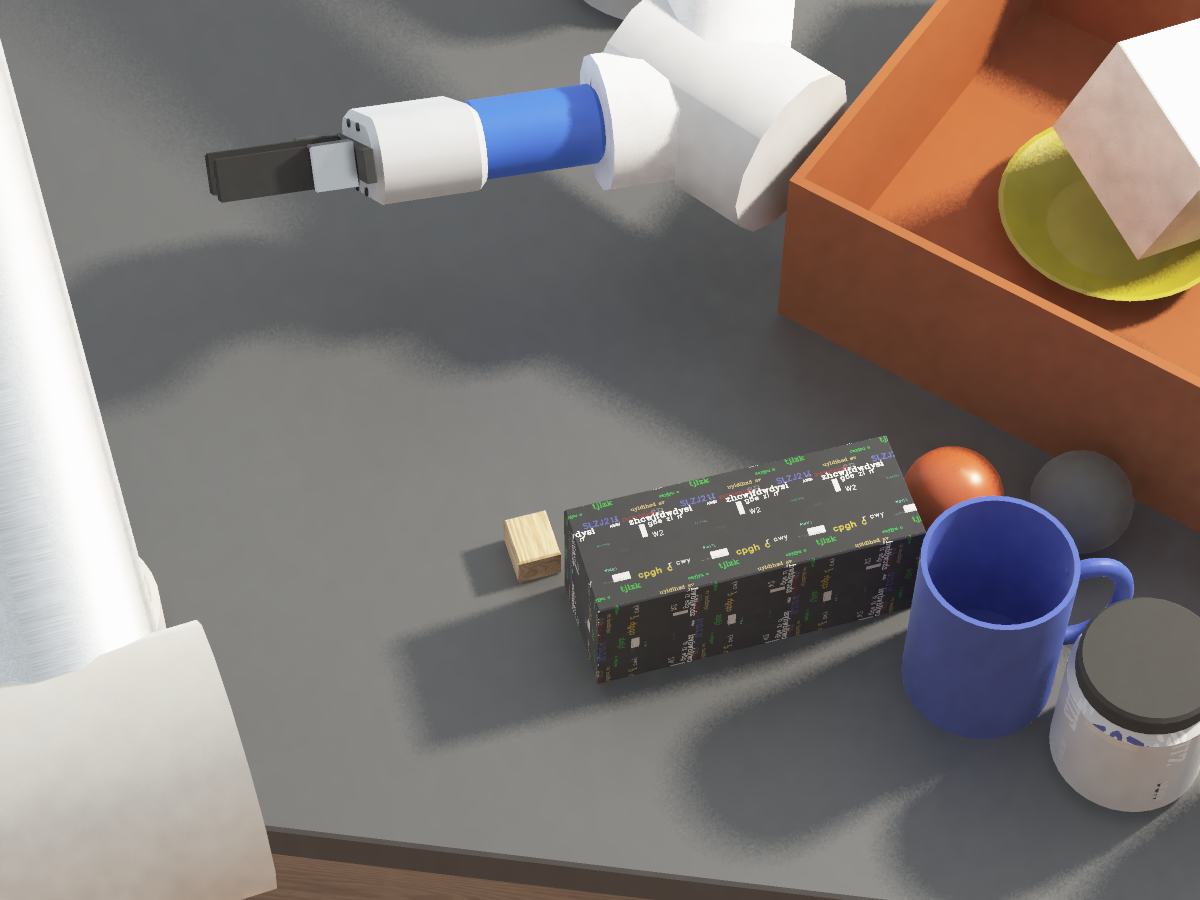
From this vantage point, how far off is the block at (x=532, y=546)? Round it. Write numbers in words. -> one hundred sixty-three centimetres
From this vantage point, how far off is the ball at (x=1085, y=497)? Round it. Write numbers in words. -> one hundred sixty-two centimetres
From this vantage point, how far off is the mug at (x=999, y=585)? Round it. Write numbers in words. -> one hundred sixty-one centimetres
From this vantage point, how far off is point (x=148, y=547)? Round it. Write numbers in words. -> one hundred sixty-six centimetres
